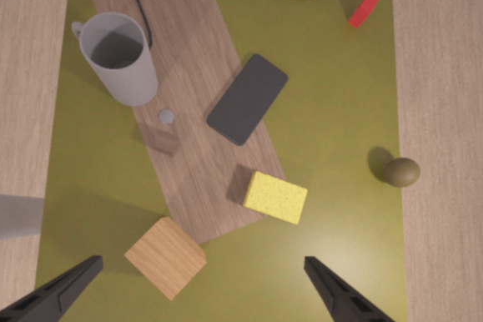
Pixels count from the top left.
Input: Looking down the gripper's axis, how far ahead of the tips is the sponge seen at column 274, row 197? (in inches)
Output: About 9.8 in.
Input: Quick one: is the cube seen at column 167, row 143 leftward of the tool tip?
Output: Yes.
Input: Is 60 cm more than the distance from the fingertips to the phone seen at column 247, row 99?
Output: Yes.
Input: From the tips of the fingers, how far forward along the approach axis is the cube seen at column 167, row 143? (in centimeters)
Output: About 25.2 cm.
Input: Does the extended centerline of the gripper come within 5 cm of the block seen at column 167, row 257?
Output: No.
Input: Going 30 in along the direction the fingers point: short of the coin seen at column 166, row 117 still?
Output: No.
